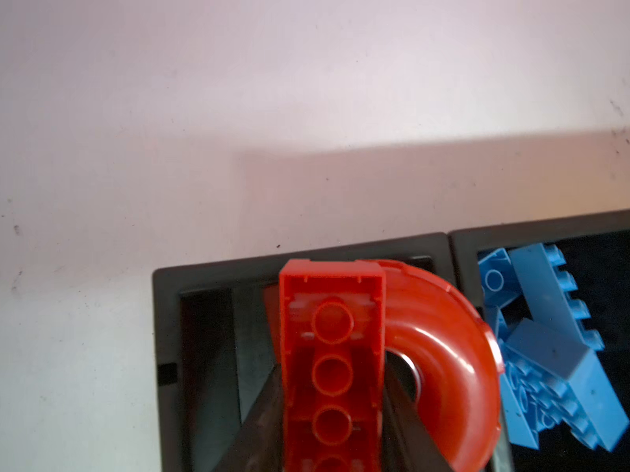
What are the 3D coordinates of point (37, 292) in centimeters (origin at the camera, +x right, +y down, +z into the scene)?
(-16.4, 3.1, 16.7)

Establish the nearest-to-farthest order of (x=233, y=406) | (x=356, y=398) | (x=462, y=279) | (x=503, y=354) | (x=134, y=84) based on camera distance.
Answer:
(x=356, y=398), (x=462, y=279), (x=503, y=354), (x=233, y=406), (x=134, y=84)

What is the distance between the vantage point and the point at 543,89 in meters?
0.217

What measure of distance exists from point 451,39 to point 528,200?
141mm

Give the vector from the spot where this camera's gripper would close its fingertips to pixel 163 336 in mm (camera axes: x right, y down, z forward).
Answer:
(-60, -15, 6)

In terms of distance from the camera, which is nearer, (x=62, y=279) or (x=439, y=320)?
(x=439, y=320)

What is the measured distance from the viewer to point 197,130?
0.187 metres

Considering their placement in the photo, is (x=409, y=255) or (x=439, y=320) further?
(x=409, y=255)

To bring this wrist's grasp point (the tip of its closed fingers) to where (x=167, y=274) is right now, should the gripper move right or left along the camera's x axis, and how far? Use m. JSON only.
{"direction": "left", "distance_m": 0.060}

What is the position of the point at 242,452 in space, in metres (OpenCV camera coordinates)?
(-0.016, 0.046, 0.062)

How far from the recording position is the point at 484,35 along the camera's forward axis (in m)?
0.218

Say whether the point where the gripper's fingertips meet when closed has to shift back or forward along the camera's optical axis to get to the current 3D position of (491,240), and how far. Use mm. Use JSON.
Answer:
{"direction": "forward", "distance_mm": 24}

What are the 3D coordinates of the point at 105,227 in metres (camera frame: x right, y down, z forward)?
(-0.131, -0.005, 0.174)

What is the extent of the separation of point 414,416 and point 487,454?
1.77 inches

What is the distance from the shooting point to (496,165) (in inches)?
8.04

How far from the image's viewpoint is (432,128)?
202 mm

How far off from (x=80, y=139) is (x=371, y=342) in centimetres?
21.6

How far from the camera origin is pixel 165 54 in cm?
19.2

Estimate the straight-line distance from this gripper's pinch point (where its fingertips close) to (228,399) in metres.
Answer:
0.100

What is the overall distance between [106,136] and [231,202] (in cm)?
9.0

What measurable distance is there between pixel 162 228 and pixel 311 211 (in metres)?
0.097

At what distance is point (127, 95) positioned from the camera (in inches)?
7.31

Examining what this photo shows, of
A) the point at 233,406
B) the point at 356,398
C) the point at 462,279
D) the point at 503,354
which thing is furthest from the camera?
the point at 233,406

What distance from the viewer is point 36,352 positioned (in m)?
0.163

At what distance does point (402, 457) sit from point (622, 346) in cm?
18.2

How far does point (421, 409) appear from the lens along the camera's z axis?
9.5 cm

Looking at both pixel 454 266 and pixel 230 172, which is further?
pixel 230 172
